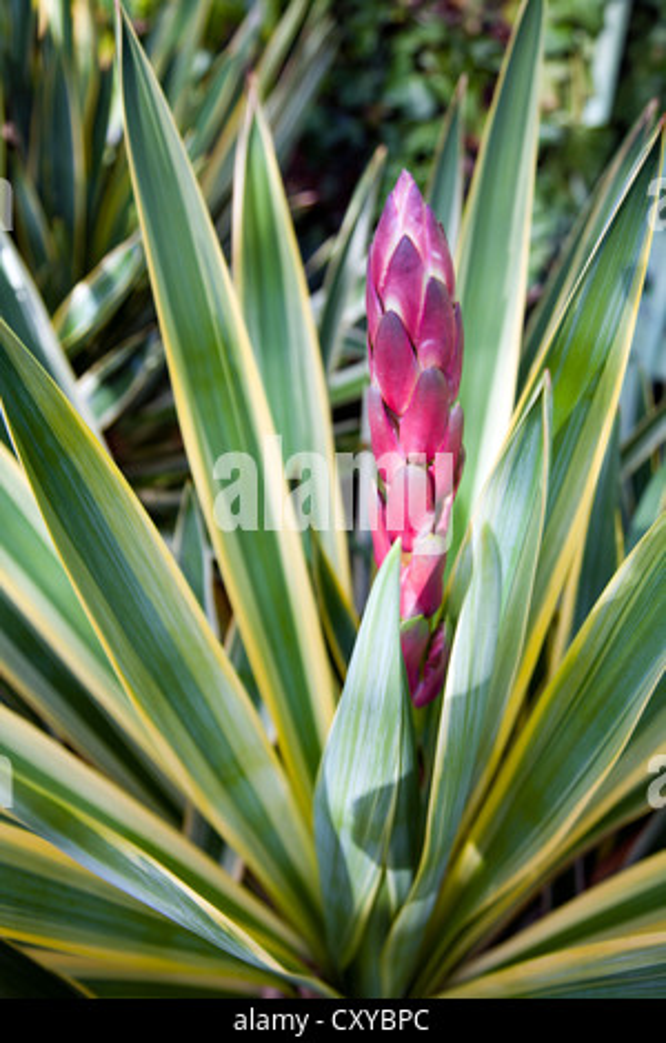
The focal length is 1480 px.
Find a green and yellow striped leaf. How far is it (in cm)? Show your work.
Pixel: (225, 424)
Endpoints: (125, 18), (305, 804)
Size in pixels = √((305 − 125)² + (804 − 18)²) = 806 px
Actual size ≈ 38.0 cm
Distance = focal length × actual size / size in pixels = 1480 × 38.0 / 806 = 69.8 cm
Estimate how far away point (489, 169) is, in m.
0.752
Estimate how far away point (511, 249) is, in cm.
74.4
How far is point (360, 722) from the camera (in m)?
0.587
